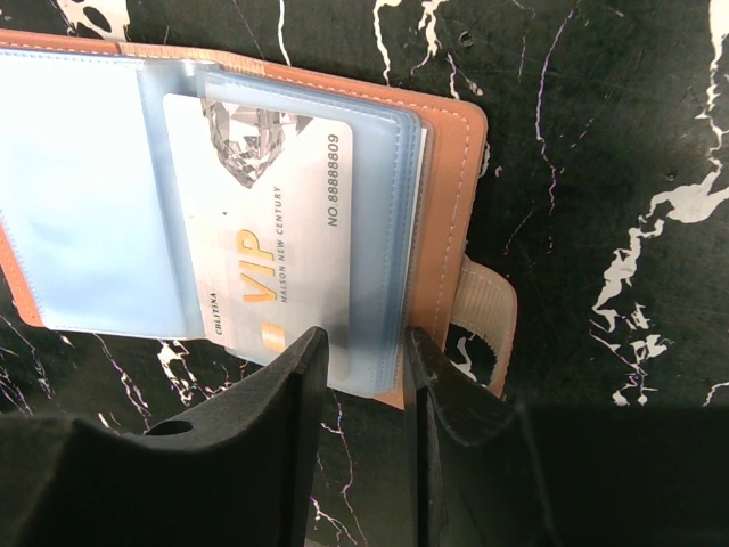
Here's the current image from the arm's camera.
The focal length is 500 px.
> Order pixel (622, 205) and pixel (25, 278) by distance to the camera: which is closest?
pixel (622, 205)
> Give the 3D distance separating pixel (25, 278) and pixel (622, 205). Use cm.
18.7 centimetres
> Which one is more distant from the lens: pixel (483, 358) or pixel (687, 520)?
pixel (483, 358)
